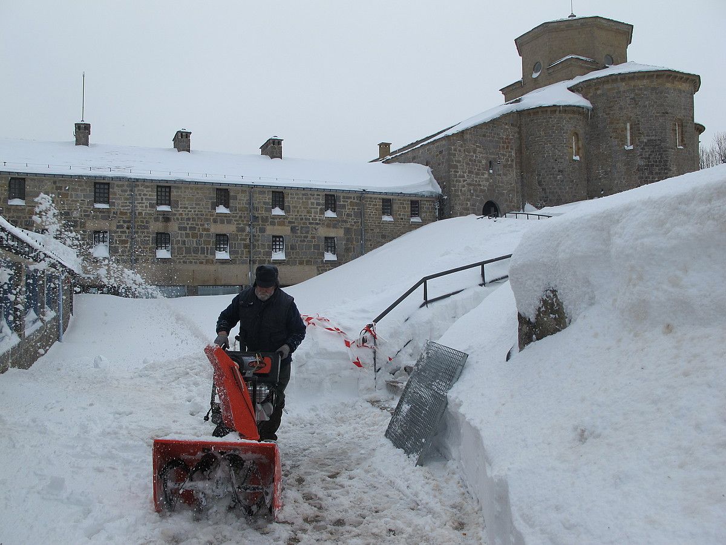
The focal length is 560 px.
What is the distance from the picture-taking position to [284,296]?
5.64 meters

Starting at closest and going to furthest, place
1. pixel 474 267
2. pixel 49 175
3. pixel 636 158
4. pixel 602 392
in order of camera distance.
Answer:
pixel 602 392 → pixel 474 267 → pixel 49 175 → pixel 636 158

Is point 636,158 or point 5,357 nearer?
point 5,357

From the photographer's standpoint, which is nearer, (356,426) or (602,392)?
(602,392)

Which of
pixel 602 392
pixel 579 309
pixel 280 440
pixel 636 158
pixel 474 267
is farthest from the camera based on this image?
pixel 636 158

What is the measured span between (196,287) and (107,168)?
5793 millimetres

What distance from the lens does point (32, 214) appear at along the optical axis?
2067cm

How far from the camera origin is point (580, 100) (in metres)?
27.2

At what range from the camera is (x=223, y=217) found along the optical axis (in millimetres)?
22844

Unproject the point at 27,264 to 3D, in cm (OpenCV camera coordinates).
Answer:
(-542, -12, 906)

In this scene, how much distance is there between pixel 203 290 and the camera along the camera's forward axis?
22.4m

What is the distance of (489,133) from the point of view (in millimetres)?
26562

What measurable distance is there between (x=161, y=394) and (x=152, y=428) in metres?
2.11

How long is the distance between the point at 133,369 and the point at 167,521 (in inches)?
258

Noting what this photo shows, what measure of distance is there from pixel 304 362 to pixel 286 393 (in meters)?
0.59

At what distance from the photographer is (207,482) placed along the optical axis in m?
4.27

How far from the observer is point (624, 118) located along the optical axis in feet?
86.9

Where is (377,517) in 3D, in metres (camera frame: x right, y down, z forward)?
(0.11, 1.96, 4.49)

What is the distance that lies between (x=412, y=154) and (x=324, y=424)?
23.6 meters

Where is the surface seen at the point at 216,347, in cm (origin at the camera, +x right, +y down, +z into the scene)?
(-119, 61, 454)

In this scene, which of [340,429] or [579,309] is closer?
[579,309]

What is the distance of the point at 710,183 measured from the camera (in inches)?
143

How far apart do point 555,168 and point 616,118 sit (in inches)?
145
